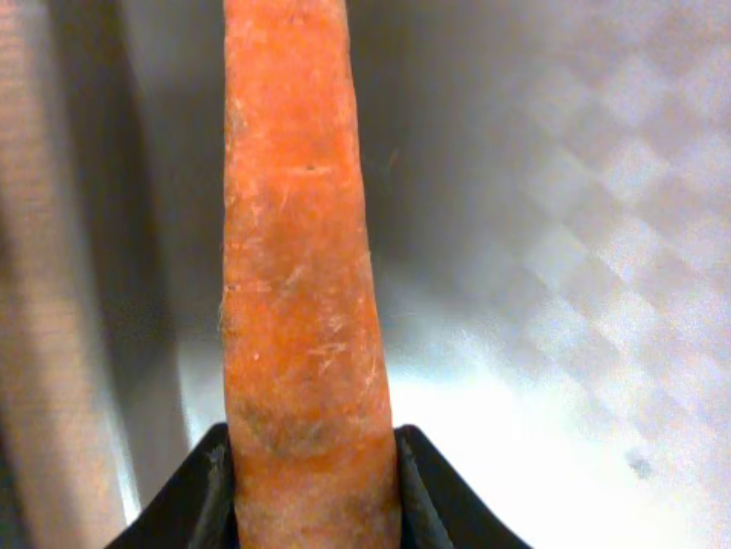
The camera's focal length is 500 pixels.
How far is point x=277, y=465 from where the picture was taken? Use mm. 74
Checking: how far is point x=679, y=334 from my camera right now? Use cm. 13.3
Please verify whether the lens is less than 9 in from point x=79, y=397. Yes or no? Yes.
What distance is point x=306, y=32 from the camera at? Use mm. 81
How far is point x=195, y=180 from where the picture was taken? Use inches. 4.4
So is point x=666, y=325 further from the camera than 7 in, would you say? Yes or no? No.
